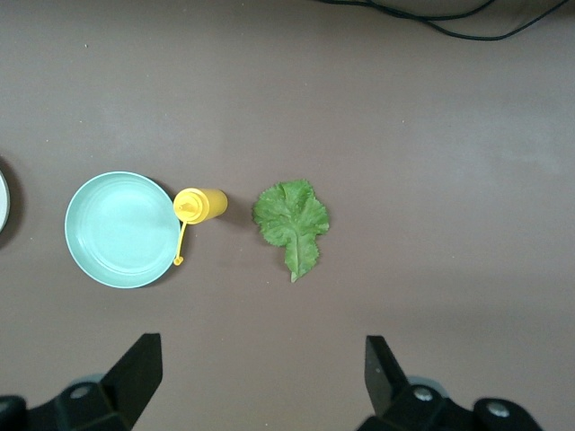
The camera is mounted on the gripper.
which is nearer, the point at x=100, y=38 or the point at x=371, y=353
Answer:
the point at x=371, y=353
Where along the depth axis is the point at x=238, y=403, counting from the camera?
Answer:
about 62.9 centimetres
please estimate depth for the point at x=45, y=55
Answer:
about 58.2 centimetres
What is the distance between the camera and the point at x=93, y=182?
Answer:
about 57.8 centimetres
